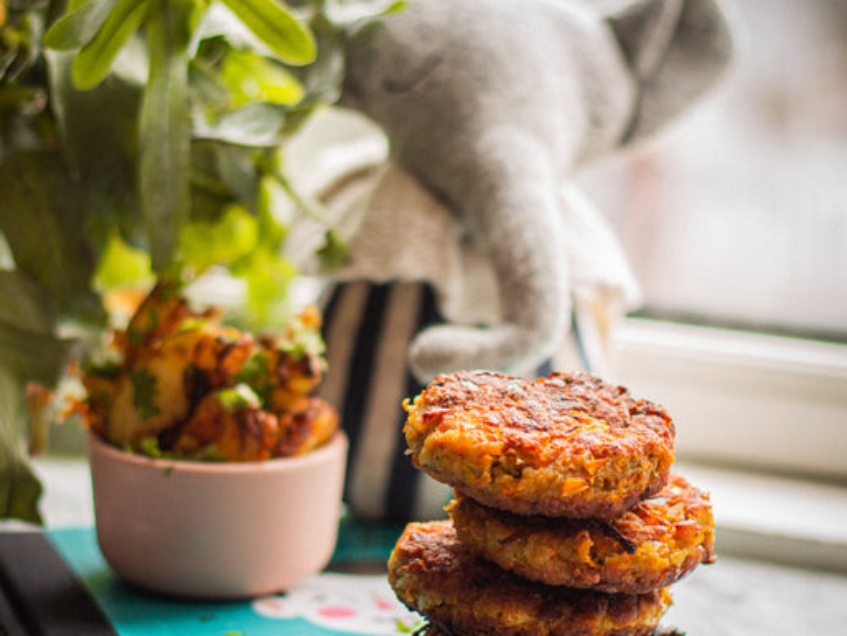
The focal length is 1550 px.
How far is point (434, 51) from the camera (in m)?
0.573
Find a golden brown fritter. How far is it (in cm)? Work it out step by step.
Position in the image: (510, 600)
Opposite edges: (388, 567), (648, 633)
Size in the image = sqrt((648 - 388)^2 + (633 - 567)^2) = 268 px
True size ≈ 7.2 cm
Depth = focal length * true size / size in the image = 1550 * 7.2 / 268 = 41.6 cm
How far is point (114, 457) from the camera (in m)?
0.499
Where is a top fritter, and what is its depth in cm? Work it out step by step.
Position in the image: (541, 444)
Opposite edges: (406, 424), (673, 457)
Size in the image = sqrt((673 - 406)^2 + (457 - 424)^2) = 269 px
True size ≈ 7.0 cm
Depth = focal length * true size / size in the image = 1550 * 7.0 / 269 = 40.3 cm
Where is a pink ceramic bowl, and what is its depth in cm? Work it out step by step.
Position in the image: (218, 521)
Opposite edges: (96, 521), (340, 514)
Size in the image = sqrt((340 - 96)^2 + (521 - 514)^2) = 244 px
True size ≈ 7.8 cm
Depth = focal length * true size / size in the image = 1550 * 7.8 / 244 = 49.5 cm
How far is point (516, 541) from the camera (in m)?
0.406
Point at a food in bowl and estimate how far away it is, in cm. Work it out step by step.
Position in the image: (208, 386)
Opposite edges: (83, 376), (333, 409)
Size in the image = sqrt((333 - 83)^2 + (409 - 376)^2) = 252 px
True size ≈ 8.2 cm
Depth = focal length * true size / size in the image = 1550 * 8.2 / 252 = 50.4 cm
